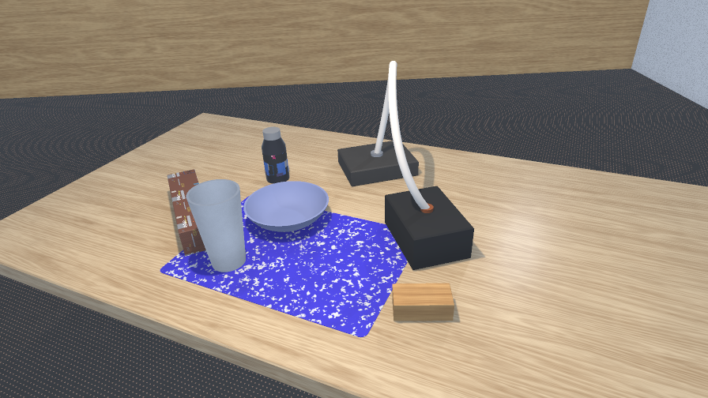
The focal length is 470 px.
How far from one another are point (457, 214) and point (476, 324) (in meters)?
0.160

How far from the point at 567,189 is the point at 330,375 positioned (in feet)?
1.738

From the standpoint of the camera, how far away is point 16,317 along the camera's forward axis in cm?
158.1

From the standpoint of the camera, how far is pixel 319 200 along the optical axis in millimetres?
755

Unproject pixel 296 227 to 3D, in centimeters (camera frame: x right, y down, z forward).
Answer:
(-8.3, 4.1, 68.3)

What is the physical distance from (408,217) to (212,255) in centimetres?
26.8

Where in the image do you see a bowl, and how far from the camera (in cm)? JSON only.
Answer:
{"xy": [286, 205], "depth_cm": 77.3}

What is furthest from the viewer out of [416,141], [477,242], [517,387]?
[416,141]

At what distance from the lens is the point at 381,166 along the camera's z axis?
32.43 inches

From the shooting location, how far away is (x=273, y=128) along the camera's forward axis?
0.822m

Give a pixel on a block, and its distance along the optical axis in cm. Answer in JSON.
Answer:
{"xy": [422, 302], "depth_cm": 54.3}

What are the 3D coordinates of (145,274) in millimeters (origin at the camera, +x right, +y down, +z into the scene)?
(-287, 104, 645)

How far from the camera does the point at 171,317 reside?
573 millimetres

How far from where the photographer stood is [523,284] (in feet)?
1.963

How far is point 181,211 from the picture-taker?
0.702 metres

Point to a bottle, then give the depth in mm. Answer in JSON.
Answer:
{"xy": [274, 155], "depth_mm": 818}

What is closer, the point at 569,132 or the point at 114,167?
the point at 114,167

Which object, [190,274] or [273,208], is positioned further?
[273,208]

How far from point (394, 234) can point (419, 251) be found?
0.252 ft

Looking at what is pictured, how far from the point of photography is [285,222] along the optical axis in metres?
0.732

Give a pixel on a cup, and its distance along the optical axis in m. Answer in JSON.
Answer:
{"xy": [220, 222], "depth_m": 0.591}
